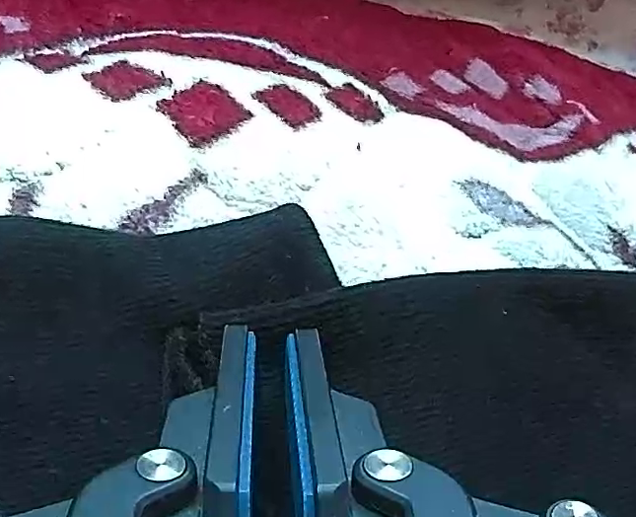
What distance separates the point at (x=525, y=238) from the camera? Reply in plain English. About 20.4 centimeters.
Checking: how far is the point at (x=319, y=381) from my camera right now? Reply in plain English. I'd say 10.2 centimeters.
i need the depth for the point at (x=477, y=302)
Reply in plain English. It's 14.2 centimeters away.
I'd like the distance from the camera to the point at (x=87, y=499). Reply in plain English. About 7.1 centimeters.
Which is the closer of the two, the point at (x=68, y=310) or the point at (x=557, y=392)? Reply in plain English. That's the point at (x=68, y=310).
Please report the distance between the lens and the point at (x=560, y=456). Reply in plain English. It's roughly 13.1 centimeters from the lens.
